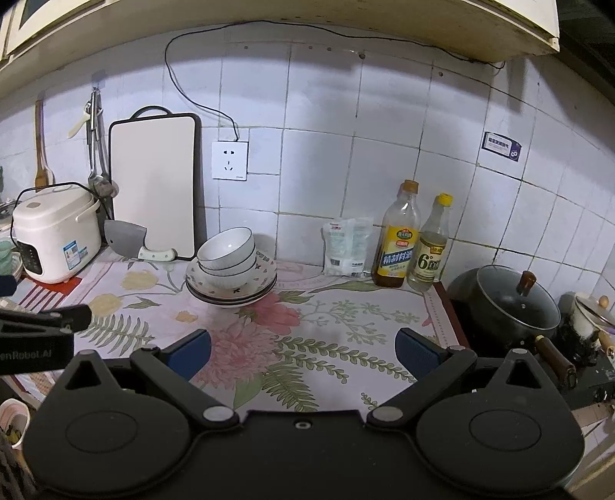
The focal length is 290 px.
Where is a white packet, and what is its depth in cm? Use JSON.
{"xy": [346, 237], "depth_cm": 67.0}
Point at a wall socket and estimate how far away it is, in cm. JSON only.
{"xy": [229, 155], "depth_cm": 61.6}
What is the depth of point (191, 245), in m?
0.692
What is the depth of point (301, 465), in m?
0.044
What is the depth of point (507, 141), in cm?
51.7
